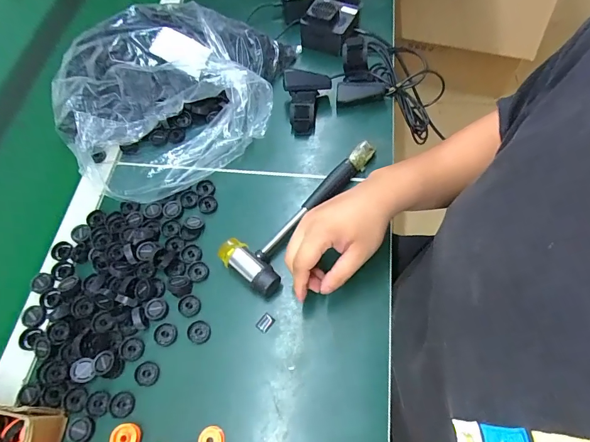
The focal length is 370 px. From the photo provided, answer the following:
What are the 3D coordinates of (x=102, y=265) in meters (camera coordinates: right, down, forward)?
(-0.236, 0.055, 0.452)

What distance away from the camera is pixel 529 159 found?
256 millimetres

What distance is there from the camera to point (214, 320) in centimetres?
42.9

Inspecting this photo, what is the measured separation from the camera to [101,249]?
0.464 m

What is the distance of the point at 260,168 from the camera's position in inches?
20.33

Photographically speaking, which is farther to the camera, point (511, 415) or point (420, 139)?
point (420, 139)

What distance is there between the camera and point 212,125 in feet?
1.757

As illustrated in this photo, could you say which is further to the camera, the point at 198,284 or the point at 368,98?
the point at 368,98

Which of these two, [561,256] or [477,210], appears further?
[477,210]

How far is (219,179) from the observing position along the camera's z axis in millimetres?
513

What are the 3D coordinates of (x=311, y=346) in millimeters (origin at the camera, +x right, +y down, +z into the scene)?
(19, 139, 409)

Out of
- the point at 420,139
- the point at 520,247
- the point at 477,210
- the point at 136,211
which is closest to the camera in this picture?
the point at 520,247

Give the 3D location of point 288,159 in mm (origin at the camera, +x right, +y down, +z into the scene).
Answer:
(-10, -87, 522)

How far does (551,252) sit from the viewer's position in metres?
0.218

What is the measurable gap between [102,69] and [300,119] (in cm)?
29.7

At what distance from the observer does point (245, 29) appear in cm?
57.0

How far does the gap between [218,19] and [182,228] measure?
340 mm

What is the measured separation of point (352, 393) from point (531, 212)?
26.1cm

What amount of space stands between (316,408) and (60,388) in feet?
0.914

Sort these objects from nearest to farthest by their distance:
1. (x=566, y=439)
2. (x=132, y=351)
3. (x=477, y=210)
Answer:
(x=566, y=439)
(x=477, y=210)
(x=132, y=351)

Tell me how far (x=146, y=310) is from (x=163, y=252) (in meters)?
0.071

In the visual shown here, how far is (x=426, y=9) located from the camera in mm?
1094

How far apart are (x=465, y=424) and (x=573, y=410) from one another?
91 mm
